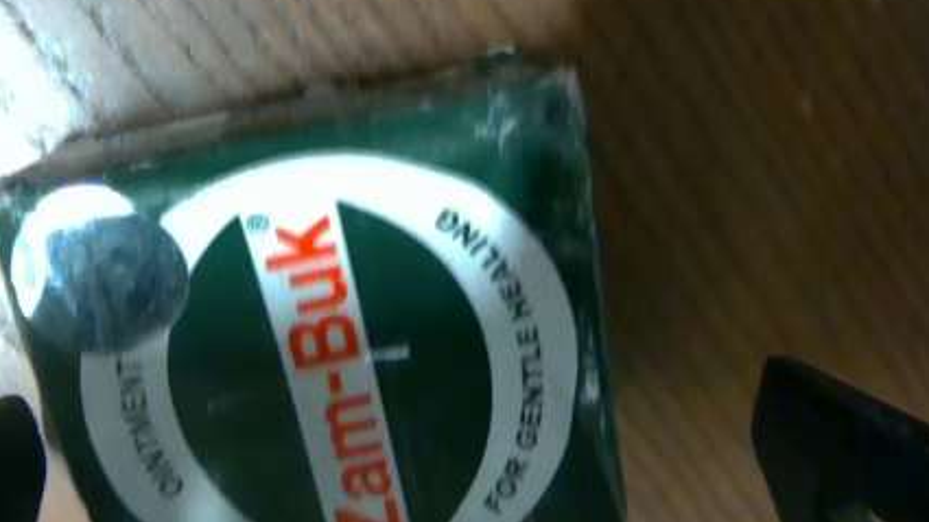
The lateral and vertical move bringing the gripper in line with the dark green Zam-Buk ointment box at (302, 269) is 0.7 centimetres to the left and 3.2 centimetres up.
